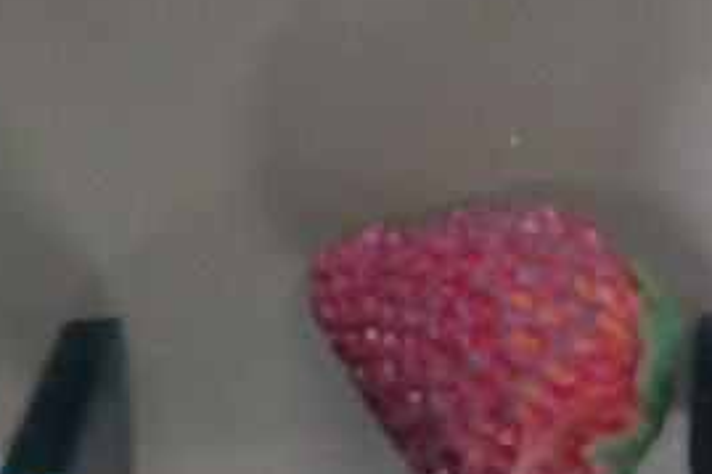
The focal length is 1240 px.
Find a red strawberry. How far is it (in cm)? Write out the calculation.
Pixel: (496, 334)
Endpoints: (340, 357), (676, 357)
Apparent span = 676 − 340 = 336 px
Actual span ≈ 3.5 cm
Distance from the camera = focal length × actual span / apparent span = 1240 × 3.5 / 336 = 12.9 cm
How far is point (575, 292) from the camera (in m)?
0.12
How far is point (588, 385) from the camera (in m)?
0.12
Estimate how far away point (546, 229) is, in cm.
13.0
